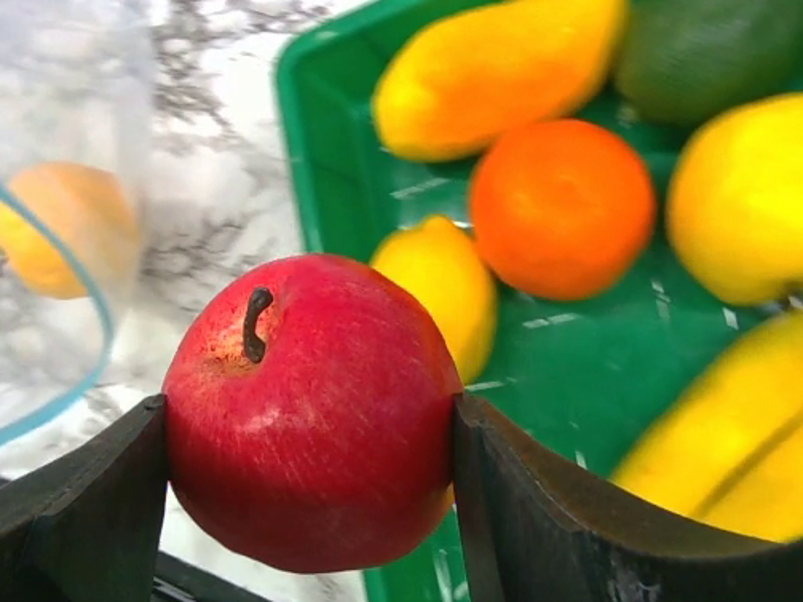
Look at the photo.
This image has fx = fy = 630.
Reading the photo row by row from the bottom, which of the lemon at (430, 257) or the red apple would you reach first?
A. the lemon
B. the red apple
B. the red apple
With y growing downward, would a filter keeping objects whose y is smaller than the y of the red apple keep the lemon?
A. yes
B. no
A. yes
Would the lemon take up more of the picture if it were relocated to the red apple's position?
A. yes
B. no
A. yes
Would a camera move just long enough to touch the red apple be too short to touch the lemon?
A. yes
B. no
A. yes
